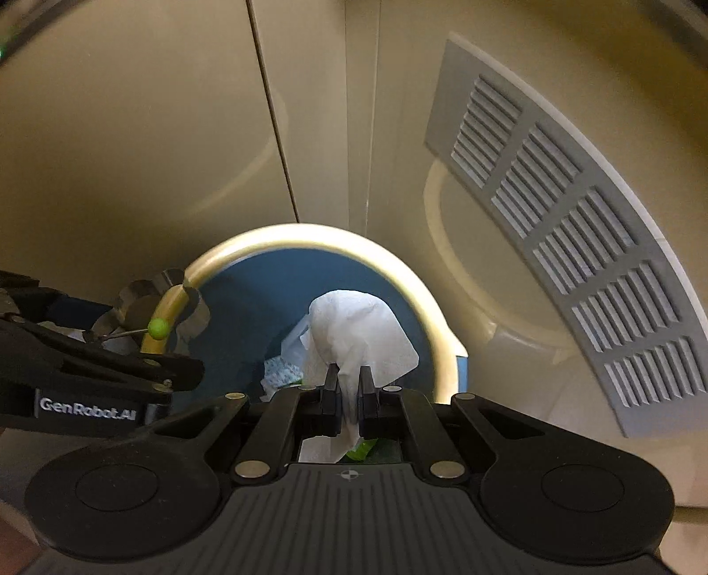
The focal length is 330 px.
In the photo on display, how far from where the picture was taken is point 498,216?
17.8 cm

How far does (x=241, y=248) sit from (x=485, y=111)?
0.239 m

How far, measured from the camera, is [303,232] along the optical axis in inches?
11.98

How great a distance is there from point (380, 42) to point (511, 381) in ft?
0.930

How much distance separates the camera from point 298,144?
0.929 feet

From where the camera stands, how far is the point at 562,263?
147mm

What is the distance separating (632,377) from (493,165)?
138 mm

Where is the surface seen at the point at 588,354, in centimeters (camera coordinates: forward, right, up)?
(15.4, 13.5, -3.4)

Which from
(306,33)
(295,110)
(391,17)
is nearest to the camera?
(391,17)

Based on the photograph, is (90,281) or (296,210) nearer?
(90,281)

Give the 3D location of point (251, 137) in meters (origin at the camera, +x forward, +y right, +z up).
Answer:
(0.247, -0.085, 0.133)

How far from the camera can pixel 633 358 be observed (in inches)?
4.71

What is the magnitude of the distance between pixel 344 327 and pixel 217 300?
0.228 m

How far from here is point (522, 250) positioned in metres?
0.173

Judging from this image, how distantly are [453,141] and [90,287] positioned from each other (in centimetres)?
34.6

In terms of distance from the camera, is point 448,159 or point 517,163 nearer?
point 517,163

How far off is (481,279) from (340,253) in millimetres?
133

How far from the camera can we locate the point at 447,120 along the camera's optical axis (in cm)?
17.1

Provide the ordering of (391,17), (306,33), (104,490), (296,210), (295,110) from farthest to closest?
(296,210) → (295,110) → (306,33) → (391,17) → (104,490)

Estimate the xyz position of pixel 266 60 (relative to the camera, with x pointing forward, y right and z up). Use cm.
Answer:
(19.0, -6.3, 17.0)

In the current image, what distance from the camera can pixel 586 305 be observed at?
14.2 centimetres

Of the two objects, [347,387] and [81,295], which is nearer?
[347,387]

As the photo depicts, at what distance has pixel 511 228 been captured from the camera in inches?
6.82
